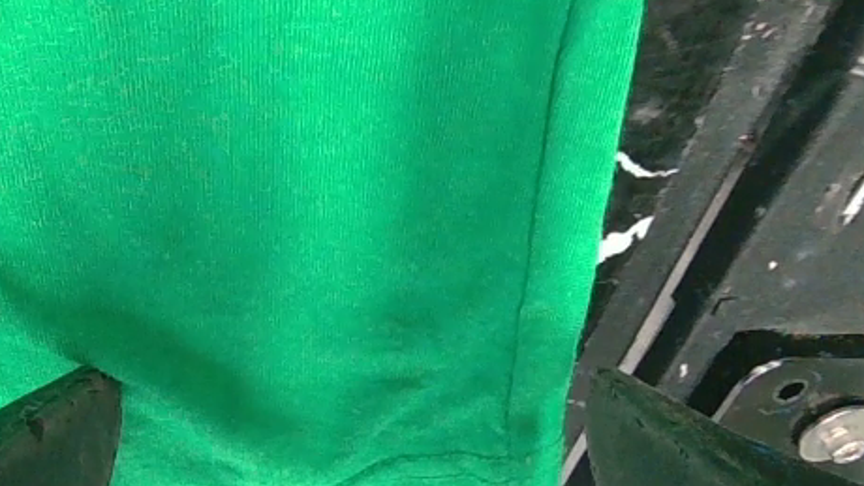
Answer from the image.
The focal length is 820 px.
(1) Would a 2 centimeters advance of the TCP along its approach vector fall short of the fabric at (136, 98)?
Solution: no
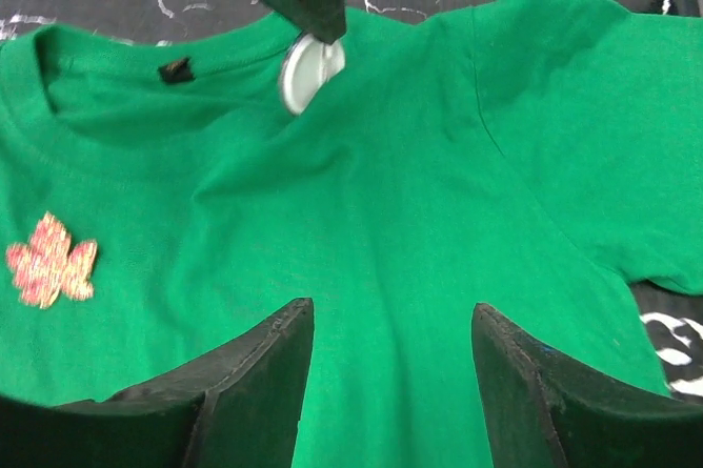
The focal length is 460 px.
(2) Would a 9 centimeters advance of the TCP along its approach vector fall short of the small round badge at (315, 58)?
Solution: yes
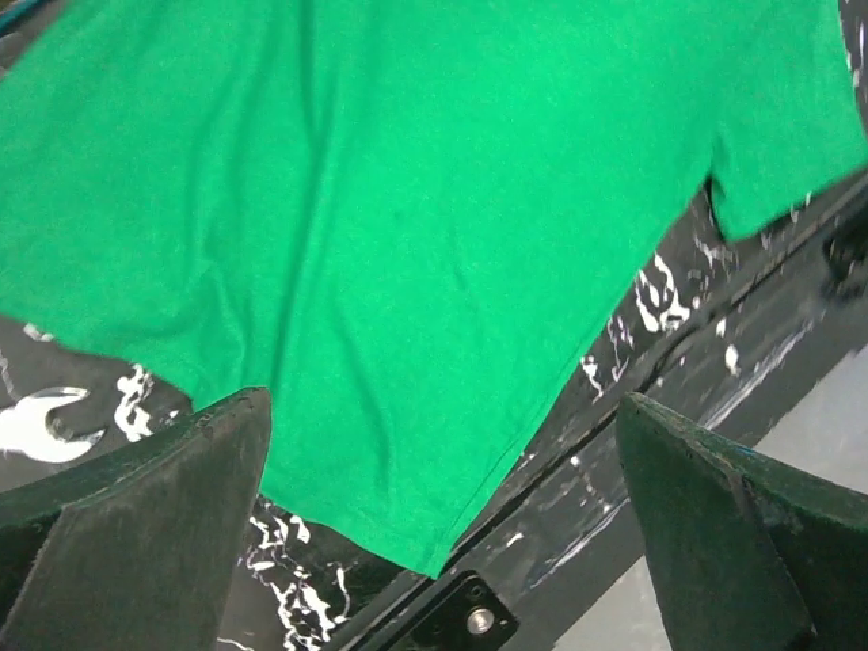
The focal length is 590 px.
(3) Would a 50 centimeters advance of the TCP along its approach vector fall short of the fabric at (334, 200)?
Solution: no
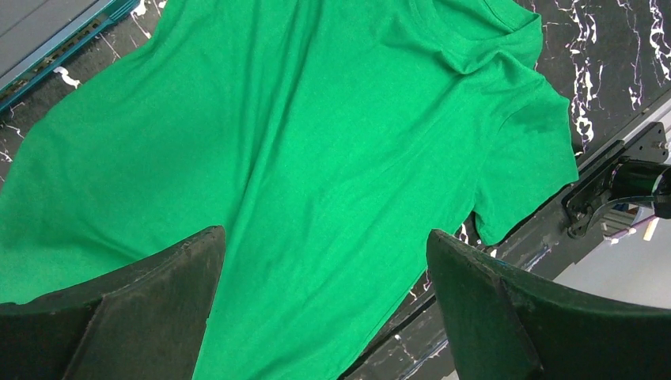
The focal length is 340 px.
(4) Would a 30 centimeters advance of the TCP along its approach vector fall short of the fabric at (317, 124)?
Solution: no
